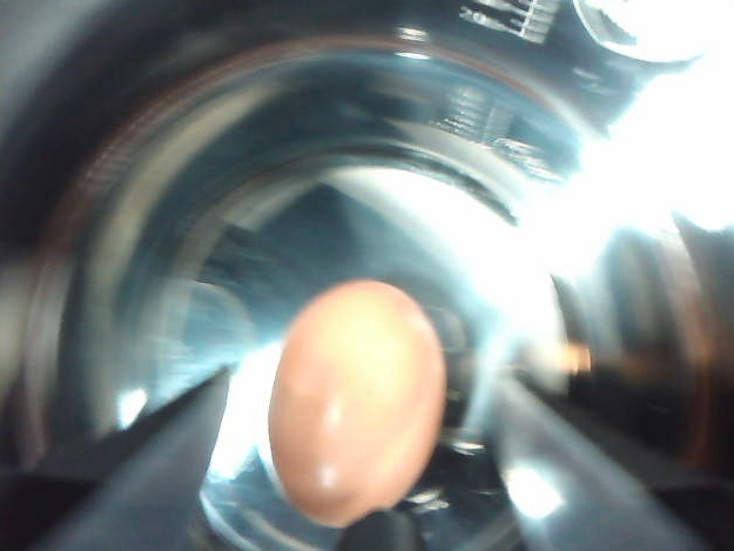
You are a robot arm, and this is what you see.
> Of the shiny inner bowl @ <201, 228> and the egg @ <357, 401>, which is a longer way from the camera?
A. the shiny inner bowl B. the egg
A.
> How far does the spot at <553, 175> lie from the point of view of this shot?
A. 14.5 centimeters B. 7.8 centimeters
A.
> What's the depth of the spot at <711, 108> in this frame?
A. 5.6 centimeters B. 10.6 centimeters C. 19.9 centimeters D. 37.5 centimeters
B.
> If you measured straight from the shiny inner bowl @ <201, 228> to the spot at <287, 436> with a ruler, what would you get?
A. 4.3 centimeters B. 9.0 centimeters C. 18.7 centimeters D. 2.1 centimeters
B.
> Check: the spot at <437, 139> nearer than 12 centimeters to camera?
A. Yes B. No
B.
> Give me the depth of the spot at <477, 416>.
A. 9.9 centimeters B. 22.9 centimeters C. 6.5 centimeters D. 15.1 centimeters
D.
